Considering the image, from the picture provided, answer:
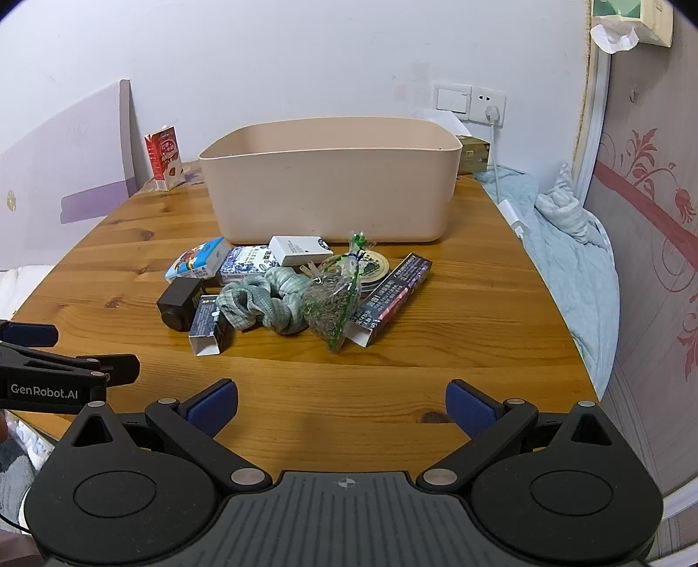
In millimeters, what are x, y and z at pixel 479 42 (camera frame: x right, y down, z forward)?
(295, -584, 495)

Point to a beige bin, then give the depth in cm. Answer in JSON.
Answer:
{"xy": [332, 183], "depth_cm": 30.8}

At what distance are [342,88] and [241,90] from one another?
24.4cm

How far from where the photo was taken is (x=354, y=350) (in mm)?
257

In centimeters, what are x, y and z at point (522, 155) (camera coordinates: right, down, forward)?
(44.0, -37.8, 66.1)

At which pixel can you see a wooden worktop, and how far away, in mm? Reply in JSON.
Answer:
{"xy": [458, 305], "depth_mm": 293}

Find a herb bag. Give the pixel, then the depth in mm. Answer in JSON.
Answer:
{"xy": [334, 305], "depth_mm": 239}

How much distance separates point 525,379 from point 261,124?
0.484 m

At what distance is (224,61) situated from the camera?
0.569 m

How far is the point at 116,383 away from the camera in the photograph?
6.24 inches

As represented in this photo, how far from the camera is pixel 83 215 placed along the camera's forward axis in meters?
0.748

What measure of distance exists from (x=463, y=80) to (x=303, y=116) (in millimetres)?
382

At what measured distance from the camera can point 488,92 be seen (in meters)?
0.572

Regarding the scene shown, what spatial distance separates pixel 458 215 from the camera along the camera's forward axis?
17.07 inches

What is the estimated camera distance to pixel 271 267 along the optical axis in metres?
0.310

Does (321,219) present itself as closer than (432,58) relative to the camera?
Yes

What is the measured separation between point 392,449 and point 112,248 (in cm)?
49.6

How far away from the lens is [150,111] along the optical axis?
0.649m

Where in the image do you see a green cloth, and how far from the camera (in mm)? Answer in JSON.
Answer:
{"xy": [266, 305], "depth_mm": 234}

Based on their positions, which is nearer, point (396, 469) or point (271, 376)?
point (396, 469)
